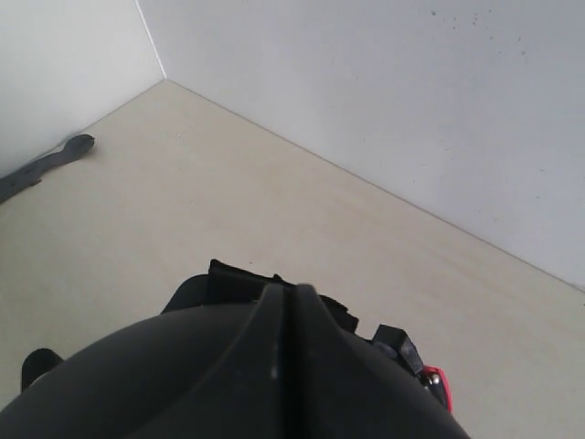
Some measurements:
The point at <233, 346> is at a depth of 9 centimeters.
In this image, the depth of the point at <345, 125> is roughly 61 centimeters.
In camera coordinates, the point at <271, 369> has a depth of 8 centimeters.
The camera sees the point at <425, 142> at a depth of 54 centimeters.
